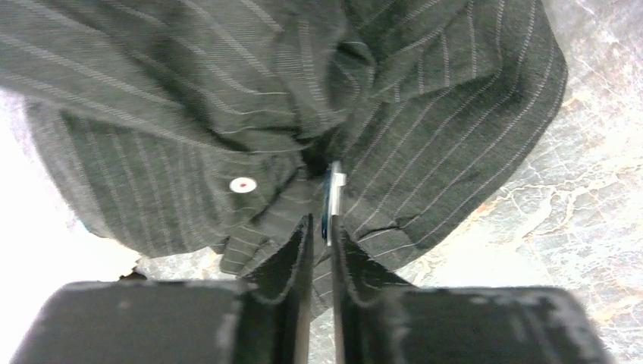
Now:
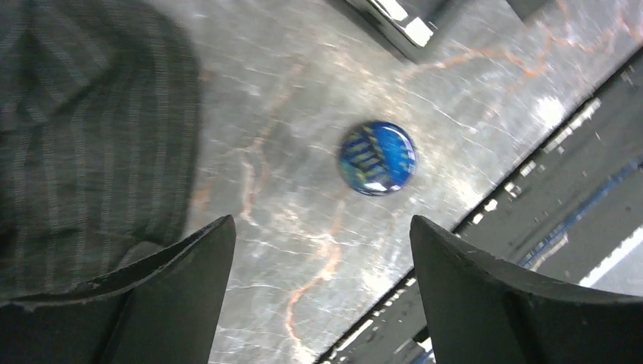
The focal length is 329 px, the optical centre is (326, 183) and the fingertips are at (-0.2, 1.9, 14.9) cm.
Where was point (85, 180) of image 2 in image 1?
[392, 159]
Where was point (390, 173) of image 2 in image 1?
out of view
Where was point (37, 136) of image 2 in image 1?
[385, 110]
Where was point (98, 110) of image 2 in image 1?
[444, 109]
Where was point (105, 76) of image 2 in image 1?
[465, 84]
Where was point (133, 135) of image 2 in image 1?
[452, 145]
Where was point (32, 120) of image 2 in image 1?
[392, 98]
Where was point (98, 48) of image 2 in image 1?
[478, 60]
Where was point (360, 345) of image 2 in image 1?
out of view
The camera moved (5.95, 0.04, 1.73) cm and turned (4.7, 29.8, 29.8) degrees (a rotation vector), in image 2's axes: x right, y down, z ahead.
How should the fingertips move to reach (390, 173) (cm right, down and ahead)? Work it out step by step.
Match in image 1: out of view, so can't triangulate
Depth: about 18.6 cm
Right of the camera = (x - centre x) * depth / focal length = (390 - 326) * 18.6 / 329 = 3.6 cm
Down from the camera = (y - centre y) * depth / focal length = (173 - 183) * 18.6 / 329 = -0.6 cm
Offset = (right, down, depth) - fingertips = (3.6, -0.6, 18.6) - (-0.2, 1.9, 14.9) = (3.8, -2.5, 3.7) cm
If I closed now, would that point be between the fingertips? no
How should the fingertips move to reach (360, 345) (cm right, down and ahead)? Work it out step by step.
Match in image 1: out of view, so can't triangulate
Depth: about 23.2 cm
Right of the camera: about 2.4 cm
Down from the camera: about 11.6 cm
Offset = (right, down, depth) - fingertips = (2.4, 11.6, 23.2) - (-0.2, 1.9, 14.9) = (2.6, 9.7, 8.3) cm
If I closed now, would that point be between the fingertips? no
